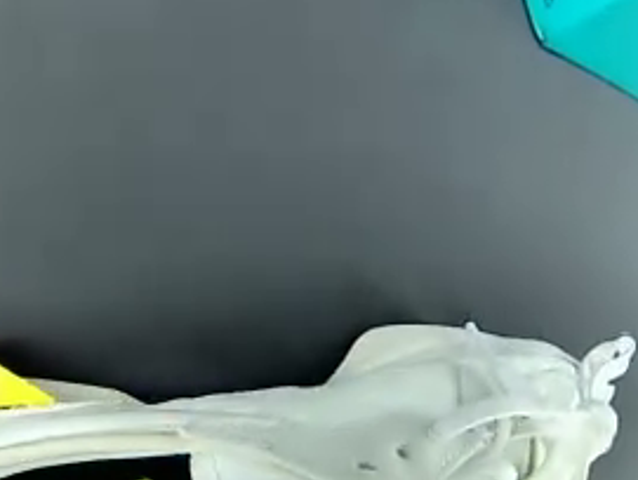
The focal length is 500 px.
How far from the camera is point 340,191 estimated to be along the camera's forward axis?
0.22 m

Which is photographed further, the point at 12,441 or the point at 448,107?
the point at 448,107

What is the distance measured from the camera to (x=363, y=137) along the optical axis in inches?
9.22

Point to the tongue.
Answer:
(481, 415)

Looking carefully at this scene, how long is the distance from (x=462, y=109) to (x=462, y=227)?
2.81 inches

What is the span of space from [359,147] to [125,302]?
126 mm

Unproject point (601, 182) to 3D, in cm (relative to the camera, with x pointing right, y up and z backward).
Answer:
(20.5, 4.9, -32.0)

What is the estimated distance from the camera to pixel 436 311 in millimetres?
231

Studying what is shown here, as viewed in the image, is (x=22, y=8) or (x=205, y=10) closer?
(x=22, y=8)

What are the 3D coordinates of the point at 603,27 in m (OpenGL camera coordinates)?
(0.196, 0.158, -0.285)

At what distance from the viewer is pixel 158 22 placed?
0.662ft

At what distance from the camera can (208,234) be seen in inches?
7.58

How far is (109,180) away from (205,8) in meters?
0.10

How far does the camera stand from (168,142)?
0.19 m

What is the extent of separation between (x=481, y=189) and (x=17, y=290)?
9.00 inches

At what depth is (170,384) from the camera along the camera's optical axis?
17.4 centimetres

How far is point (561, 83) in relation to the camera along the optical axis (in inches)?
12.74
